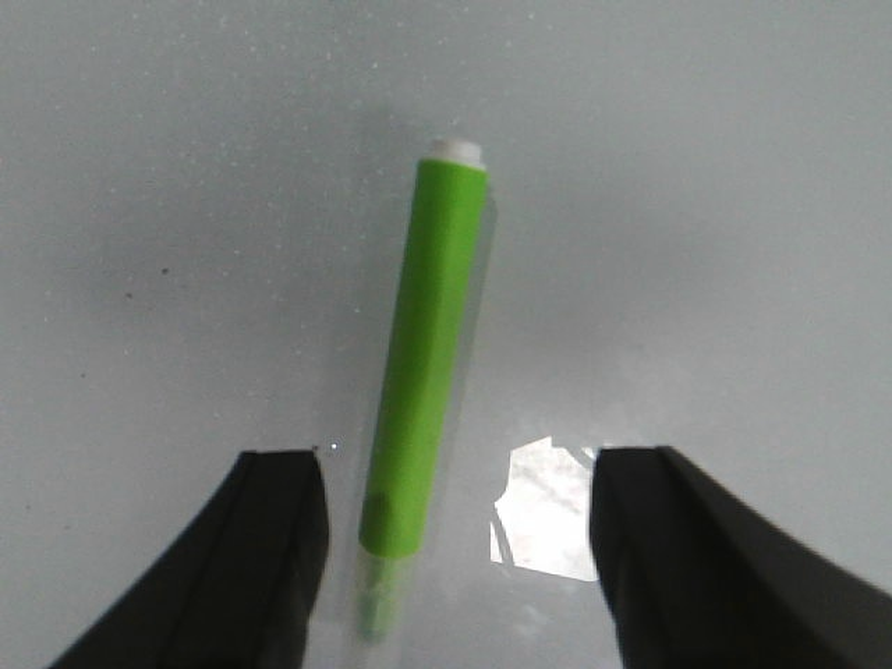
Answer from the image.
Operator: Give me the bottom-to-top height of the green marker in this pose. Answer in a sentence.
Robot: I'd say 19 mm.
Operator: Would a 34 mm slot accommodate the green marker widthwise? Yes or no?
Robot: Yes
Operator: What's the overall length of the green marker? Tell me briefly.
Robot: close to 125 mm
